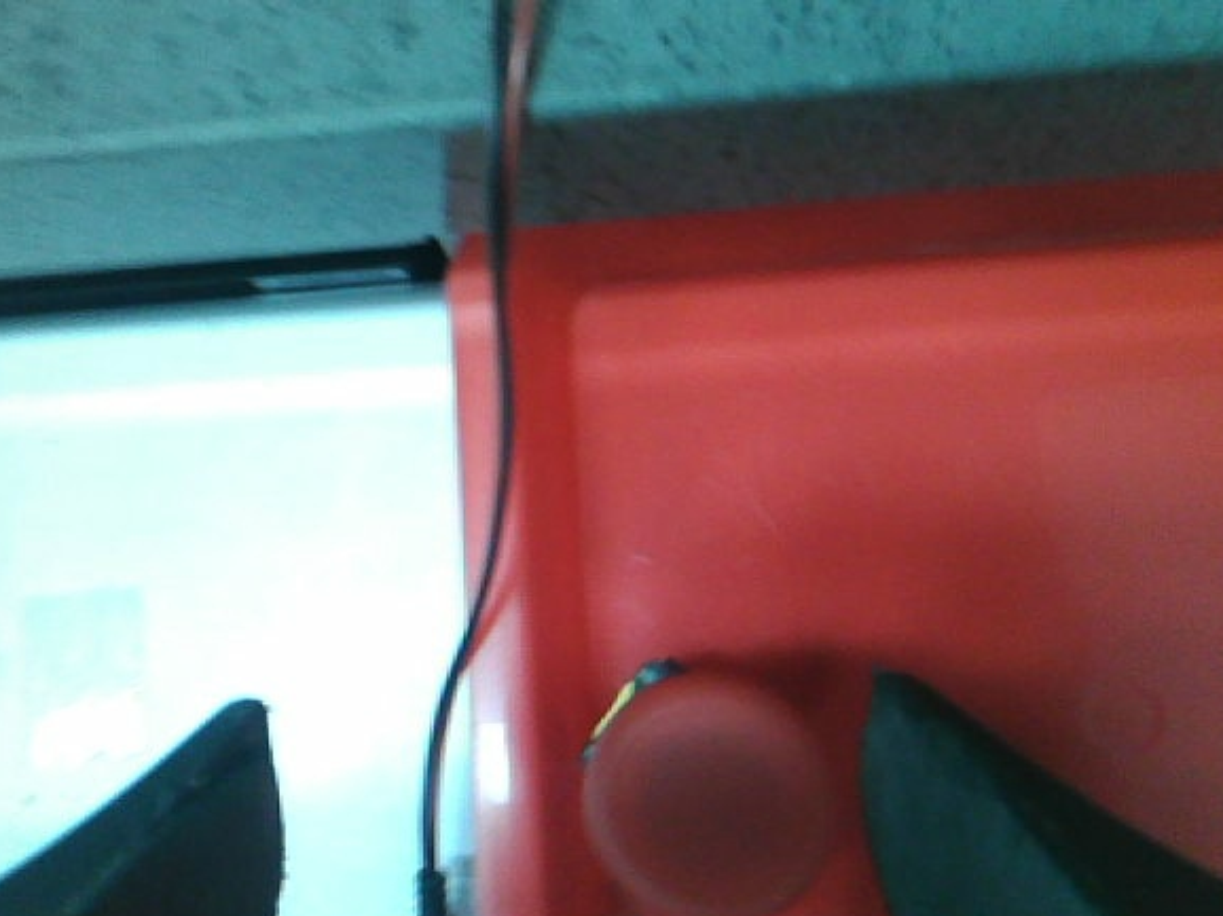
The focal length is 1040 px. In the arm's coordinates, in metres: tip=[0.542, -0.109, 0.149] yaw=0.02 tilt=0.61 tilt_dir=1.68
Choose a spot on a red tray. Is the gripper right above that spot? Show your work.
Red tray: at (921, 434)
Going straight down, the gripper lands at: (605, 761)
Error right in the picture: about 0.071 m
Error up in the picture: about 0.071 m
Picture right, in the arm's axes = (cos(yaw), sin(yaw)) = (cos(0.02), sin(0.02)) = (1.000, 0.020)
Picture up, in the arm's axes = (-sin(yaw), cos(yaw)) = (-0.020, 1.000)
Move = error right * picture right + error up * picture up = 0.071 * (1.000, 0.020) + 0.071 * (-0.020, 1.000) = (0.070, 0.072) m
Goal = tip + move = (0.542, -0.109) + (0.070, 0.072) = (0.612, -0.037) m
Distance to move = sqrt(0.070^2 + 0.072^2) = 0.100 m
Lined up (within 0.02 m)? 0.100 >= 0.02, so no
